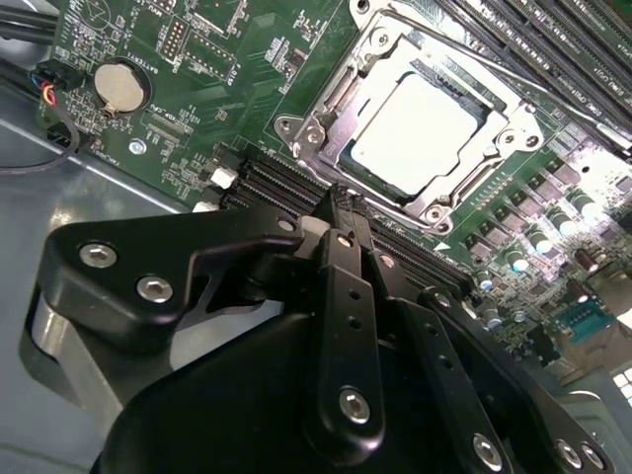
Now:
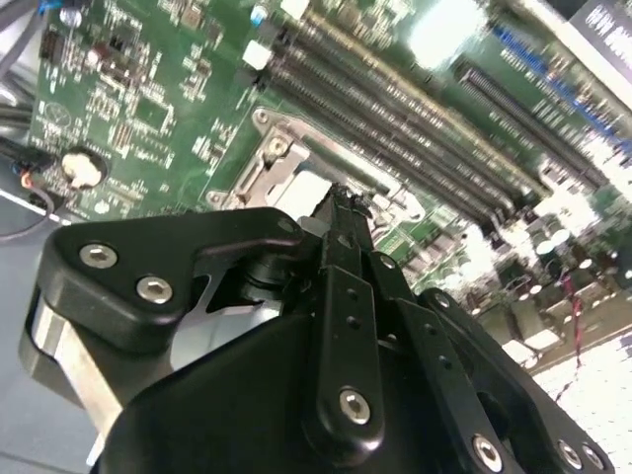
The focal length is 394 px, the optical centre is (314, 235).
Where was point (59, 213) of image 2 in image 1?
[82, 156]
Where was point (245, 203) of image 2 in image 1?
[325, 130]
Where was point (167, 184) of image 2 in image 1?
[225, 109]
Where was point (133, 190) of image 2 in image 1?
[181, 120]
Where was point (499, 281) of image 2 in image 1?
[617, 232]
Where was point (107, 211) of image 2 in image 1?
[144, 152]
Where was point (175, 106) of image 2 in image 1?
out of view
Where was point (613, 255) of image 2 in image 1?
out of view
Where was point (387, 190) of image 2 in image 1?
[503, 106]
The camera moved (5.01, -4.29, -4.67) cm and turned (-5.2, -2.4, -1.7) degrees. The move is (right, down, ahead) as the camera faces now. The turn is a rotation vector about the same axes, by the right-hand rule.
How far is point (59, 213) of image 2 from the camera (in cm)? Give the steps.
Same point in image 1: (82, 156)
Lens distortion: small
With the camera's turn undone = (82, 156) rotated by (5.2, 2.4, 1.7) degrees = (102, 114)
Shift in y = 114 - 213 = -99 px
Pixels from centre = 114 - 235 = -121 px
Depth = (focal length · move down - pixels from centre · move ahead) / shift = (394 · (-4.29) - (-121) · (-4.67)) / (-99) = (-1690.26 - 565.07) / (-99) = -2255.33 / (-99) = 22.8 cm
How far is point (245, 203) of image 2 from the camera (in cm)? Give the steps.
Same point in image 1: (325, 130)
Lens distortion: small
With the camera's turn undone = (325, 130) rotated by (5.2, 2.4, 1.7) degrees = (346, 91)
Shift in y = 91 - 203 = -112 px
Pixels from centre = 91 - 235 = -144 px
Depth = (focal length · move down - pixels from centre · move ahead) / shift = (394 · (-4.29) - (-144) · (-4.67)) / (-112) = (-1690.26 - 672.48) / (-112) = -2362.74 / (-112) = 21.1 cm
